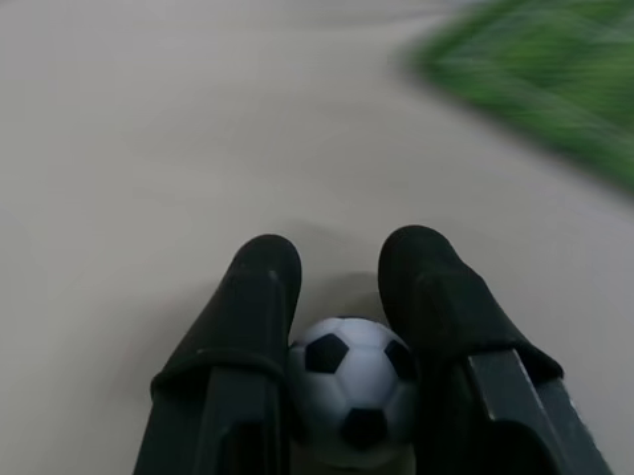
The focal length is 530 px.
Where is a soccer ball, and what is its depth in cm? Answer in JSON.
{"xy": [349, 388], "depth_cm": 7.1}
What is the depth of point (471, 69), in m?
0.157
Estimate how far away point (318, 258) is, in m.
0.111
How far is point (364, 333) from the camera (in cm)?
7.6
